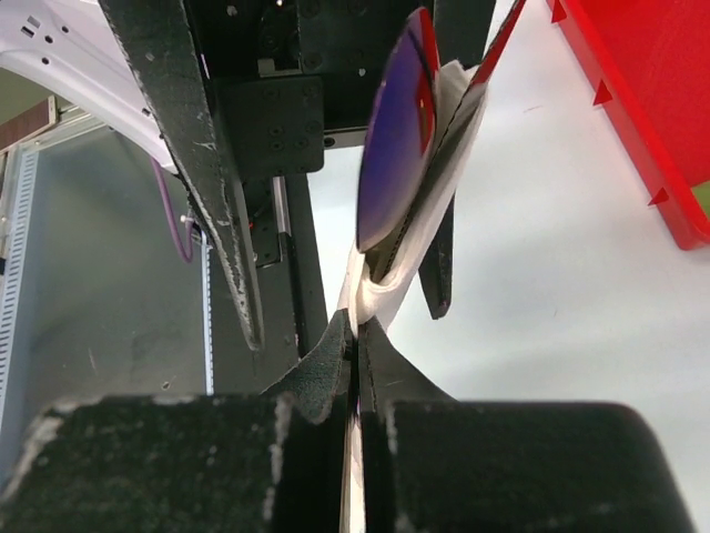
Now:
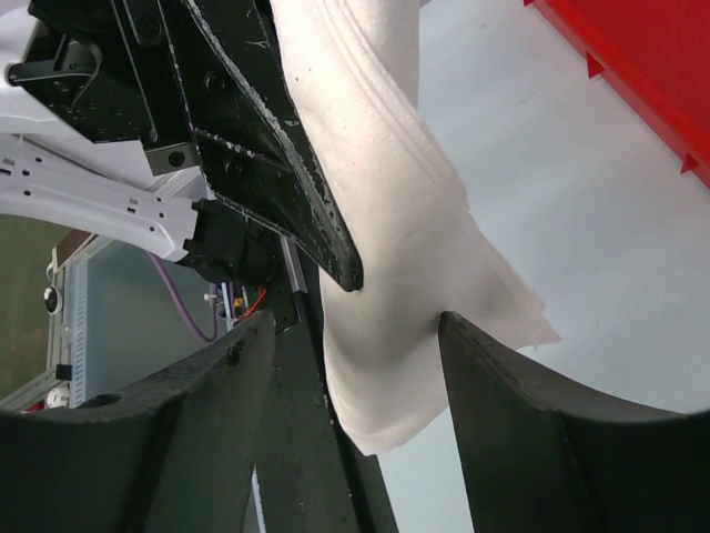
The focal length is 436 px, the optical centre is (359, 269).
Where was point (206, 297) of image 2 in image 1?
[183, 218]
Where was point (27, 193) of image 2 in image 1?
[44, 61]
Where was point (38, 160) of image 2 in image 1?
[64, 30]
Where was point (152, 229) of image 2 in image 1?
[161, 137]
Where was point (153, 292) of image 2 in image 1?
[119, 202]
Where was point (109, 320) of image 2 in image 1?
[60, 220]
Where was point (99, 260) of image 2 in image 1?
[53, 155]
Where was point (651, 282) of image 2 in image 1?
[605, 289]
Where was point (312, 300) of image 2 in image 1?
[294, 244]
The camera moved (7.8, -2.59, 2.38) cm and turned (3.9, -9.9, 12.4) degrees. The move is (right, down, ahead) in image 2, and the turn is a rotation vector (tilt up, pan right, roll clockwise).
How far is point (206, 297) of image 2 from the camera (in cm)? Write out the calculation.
In image 1: (183, 218)
Lens distortion: small
Without the rotation = (183, 218) rotated by (-3.9, 9.9, -12.4) degrees = (262, 279)
Disparity in x = 262 − 206 = 56 px
Pixels from centre = 262 − 359 = -97 px
Depth = (focal length × move right − pixels from centre × move ahead) / disparity = (436 × 7.8 − (-97) × 2.38) / 56 = (3400.8 − (-230.86)) / 56 = 3631.66 / 56 = 64.9 cm
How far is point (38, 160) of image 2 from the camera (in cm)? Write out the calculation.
In image 1: (64, 30)
Lens distortion: small
Without the rotation = (64, 30) rotated by (-3.9, 9.9, -12.4) degrees = (135, 140)
Disparity in x = 135 − 38 = 97 px
Pixels from centre = 135 − 359 = -224 px
Depth = (focal length × move right − pixels from centre × move ahead) / disparity = (436 × 7.8 − (-224) × 2.38) / 97 = (3400.8 − (-533.12)) / 97 = 3933.92 / 97 = 40.6 cm
